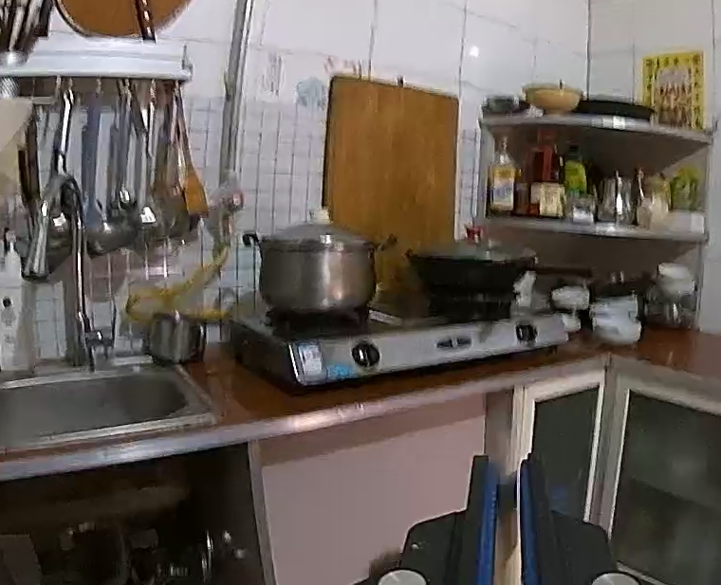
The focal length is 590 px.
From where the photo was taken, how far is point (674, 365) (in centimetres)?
122.4

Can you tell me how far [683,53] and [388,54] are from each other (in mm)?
1010

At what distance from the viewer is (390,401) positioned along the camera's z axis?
101.3 centimetres

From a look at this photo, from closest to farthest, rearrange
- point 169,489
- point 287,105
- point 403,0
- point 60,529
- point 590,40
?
point 60,529, point 169,489, point 287,105, point 403,0, point 590,40

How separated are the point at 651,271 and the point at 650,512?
2.796 ft

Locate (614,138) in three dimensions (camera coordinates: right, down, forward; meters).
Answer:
(0.793, -0.510, 1.715)

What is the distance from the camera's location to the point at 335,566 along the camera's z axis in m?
1.059

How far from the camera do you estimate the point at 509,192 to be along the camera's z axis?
177.7 cm

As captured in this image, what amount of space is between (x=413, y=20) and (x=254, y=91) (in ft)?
1.804

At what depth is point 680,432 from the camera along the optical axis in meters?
1.191

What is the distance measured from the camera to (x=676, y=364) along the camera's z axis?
4.018ft

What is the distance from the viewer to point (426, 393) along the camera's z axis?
105.5 cm

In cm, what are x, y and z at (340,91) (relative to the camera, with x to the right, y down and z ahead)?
(-7.3, -53.6, 151.8)

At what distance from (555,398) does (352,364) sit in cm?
52.3

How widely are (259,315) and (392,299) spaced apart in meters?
0.395

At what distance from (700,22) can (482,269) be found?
4.079ft

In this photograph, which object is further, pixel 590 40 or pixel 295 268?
pixel 590 40

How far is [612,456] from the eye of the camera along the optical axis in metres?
1.342

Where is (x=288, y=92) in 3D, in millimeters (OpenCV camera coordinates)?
(-203, -514, 1461)

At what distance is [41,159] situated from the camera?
114.0 centimetres

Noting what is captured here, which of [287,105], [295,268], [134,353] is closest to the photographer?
[295,268]

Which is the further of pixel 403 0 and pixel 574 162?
pixel 574 162

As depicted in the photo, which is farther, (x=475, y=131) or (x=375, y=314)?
(x=475, y=131)
